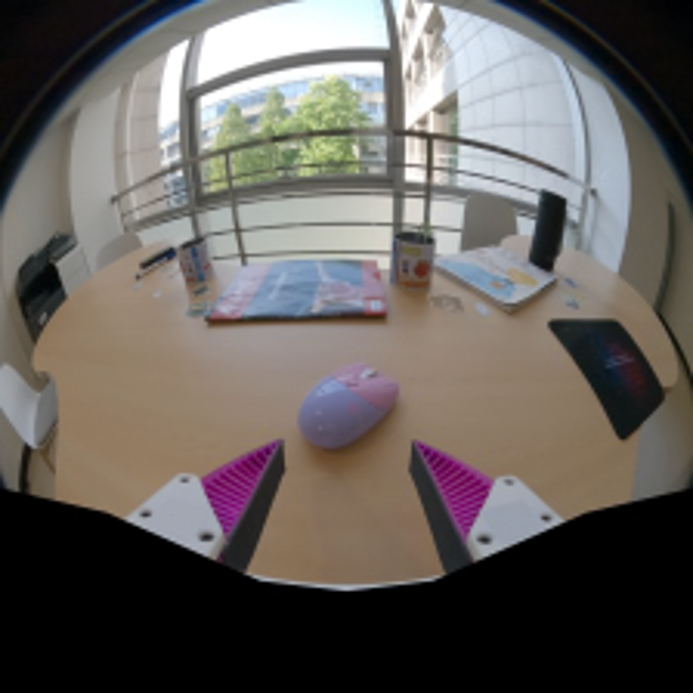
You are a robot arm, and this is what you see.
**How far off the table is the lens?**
8.4 in.

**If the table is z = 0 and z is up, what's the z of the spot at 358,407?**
1.2 in.

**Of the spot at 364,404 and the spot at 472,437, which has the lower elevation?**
The spot at 472,437.

